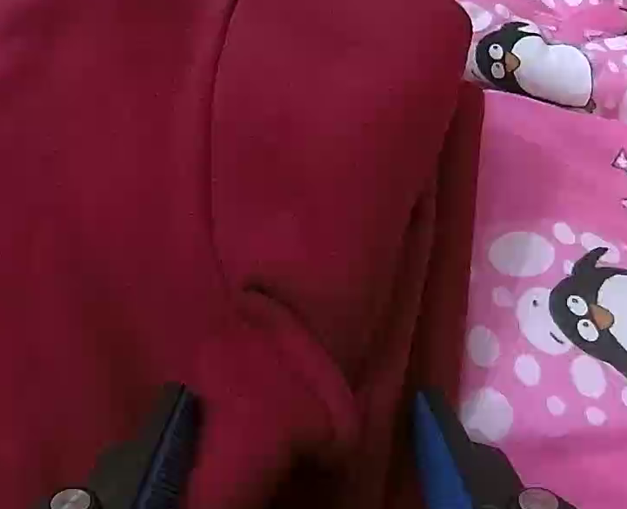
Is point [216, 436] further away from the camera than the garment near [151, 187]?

No

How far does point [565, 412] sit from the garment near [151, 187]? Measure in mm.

123 millimetres

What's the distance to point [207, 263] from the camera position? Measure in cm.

12.8 centimetres

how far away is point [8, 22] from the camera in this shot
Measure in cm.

17.0 centimetres

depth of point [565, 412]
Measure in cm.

12.1 centimetres

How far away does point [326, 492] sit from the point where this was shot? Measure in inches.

4.1 inches

